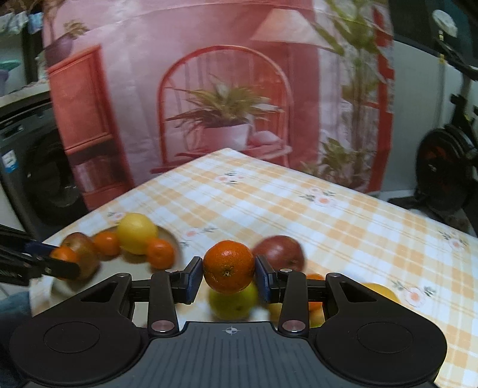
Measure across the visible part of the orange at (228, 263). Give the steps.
Actual size ~ 3.4 cm
Endpoints: (228, 240), (228, 294)
Size in the image = 294 - 240 = 54 px
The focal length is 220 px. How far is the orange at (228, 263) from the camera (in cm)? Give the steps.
Distance from the camera = focal length * actual size / size in the image = 220 * 3.4 / 54 = 13.9 cm
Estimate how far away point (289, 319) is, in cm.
6.1
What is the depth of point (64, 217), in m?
0.870
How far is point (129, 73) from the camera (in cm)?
49.3
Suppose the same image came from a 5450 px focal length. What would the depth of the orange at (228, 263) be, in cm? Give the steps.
Distance from the camera = focal length * actual size / size in the image = 5450 * 3.4 / 54 = 343.1 cm
